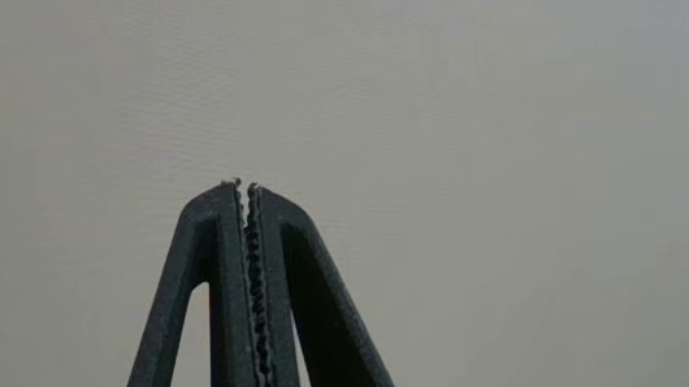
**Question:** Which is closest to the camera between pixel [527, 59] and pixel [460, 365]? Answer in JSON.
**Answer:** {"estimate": "pixel [527, 59]"}

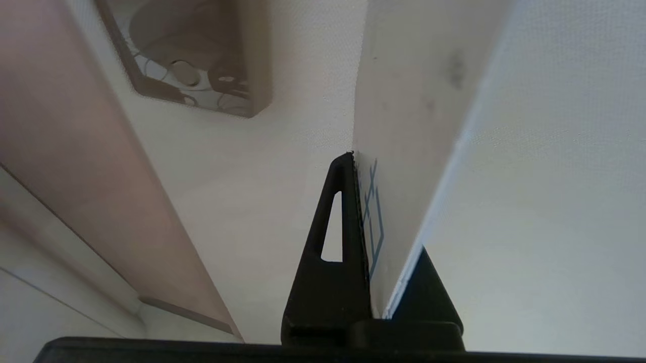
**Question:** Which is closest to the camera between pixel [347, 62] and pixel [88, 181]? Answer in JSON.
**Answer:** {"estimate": "pixel [347, 62]"}

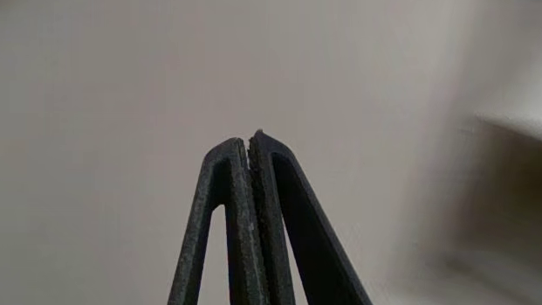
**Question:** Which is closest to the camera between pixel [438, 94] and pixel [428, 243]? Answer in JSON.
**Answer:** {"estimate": "pixel [438, 94]"}

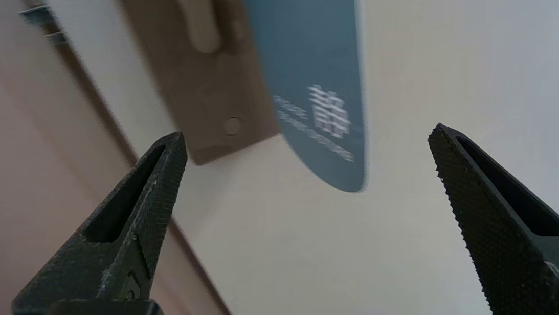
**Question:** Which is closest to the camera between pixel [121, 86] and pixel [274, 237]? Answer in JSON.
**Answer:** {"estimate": "pixel [121, 86]"}

